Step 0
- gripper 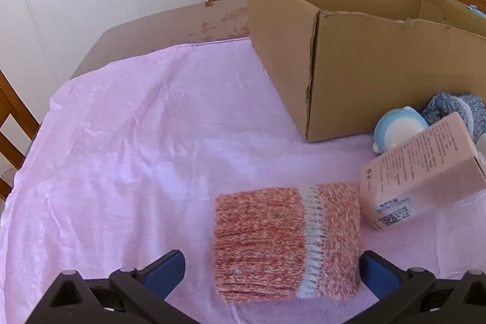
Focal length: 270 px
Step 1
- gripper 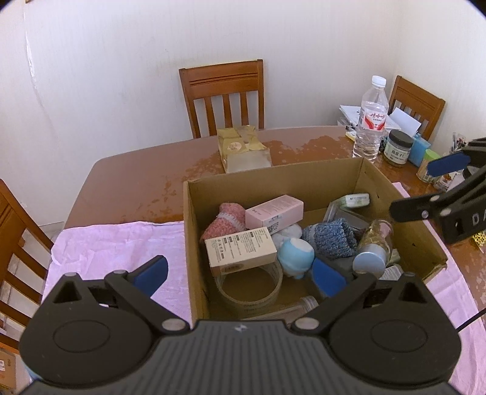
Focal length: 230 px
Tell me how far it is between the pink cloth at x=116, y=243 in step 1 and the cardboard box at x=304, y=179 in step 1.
~334 mm
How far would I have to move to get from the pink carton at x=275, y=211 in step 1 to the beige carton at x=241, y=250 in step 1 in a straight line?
~80 mm
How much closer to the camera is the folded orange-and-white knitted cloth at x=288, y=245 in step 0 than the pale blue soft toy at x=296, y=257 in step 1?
127 mm
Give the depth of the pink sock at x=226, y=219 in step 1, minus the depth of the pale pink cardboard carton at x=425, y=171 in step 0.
187 mm
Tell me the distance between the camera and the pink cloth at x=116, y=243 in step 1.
~351 mm
